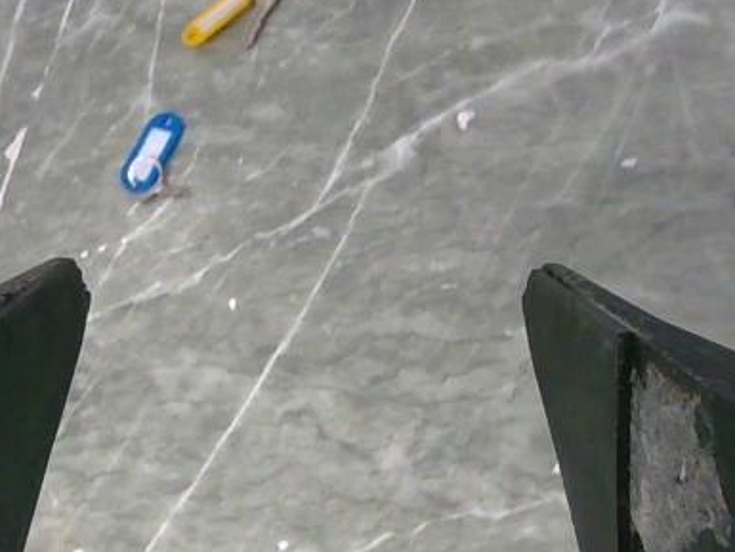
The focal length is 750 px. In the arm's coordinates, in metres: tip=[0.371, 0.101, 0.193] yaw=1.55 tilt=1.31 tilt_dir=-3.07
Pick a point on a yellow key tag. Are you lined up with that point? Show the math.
Yellow key tag: at (210, 21)
Where the gripper would land, going straight down: (469, 394)
Gap right in the image ≈ -0.129 m
Gap up in the image ≈ 0.206 m
Image right, in the arm's axes = (cos(yaw), sin(yaw)) = (cos(1.55), sin(1.55)) = (0.021, 1.000)
Image up, in the arm's axes = (-sin(yaw), cos(yaw)) = (-1.000, 0.021)
Move = gap right × image right + gap up × image up = -0.129 × (0.021, 1.000) + 0.206 × (-1.000, 0.021) = (-0.209, -0.125) m
Goal = tip + move = (0.371, 0.101) + (-0.209, -0.125) = (0.162, -0.024) m
Distance to move = √((-0.209)² + (-0.125)²) = 0.244 m
Lined up (within 0.02 m)? 0.244 ≥ 0.02, so no
